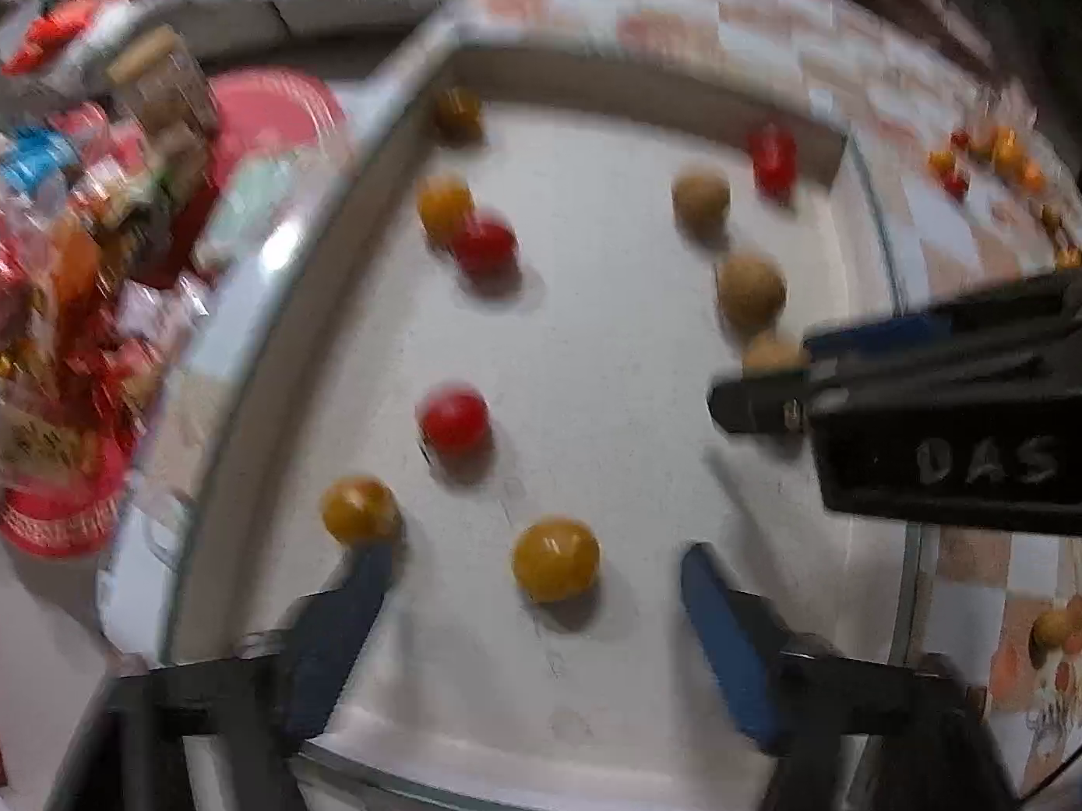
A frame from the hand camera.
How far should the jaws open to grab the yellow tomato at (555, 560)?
24 millimeters
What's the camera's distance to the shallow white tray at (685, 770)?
116 millimeters
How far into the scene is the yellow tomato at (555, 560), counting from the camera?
119 millimeters
